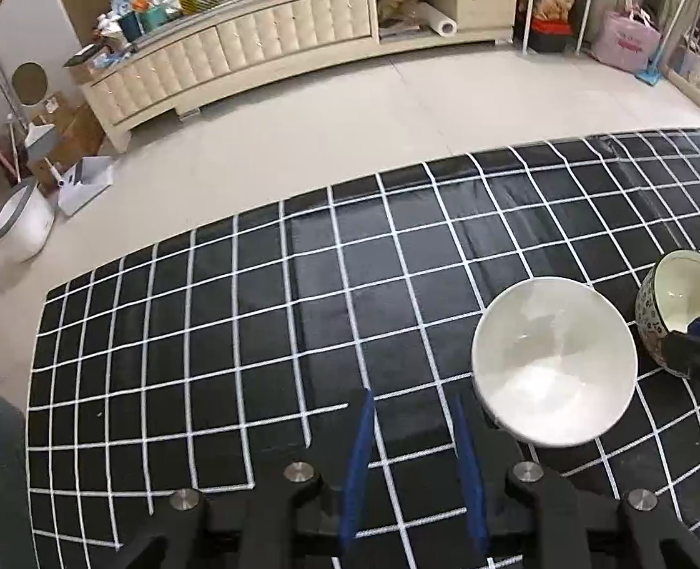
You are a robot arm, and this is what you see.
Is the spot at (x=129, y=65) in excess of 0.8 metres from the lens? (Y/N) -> Y
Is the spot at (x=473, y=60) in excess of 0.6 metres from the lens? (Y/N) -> Y
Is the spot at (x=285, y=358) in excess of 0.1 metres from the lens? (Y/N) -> Y
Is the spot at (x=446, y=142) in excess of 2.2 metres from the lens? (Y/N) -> N
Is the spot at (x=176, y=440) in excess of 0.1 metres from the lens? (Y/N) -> Y
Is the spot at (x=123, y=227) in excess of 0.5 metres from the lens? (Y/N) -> Y
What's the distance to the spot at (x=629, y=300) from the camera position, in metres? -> about 0.265 metres
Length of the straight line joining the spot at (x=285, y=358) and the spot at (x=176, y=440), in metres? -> about 0.119 metres
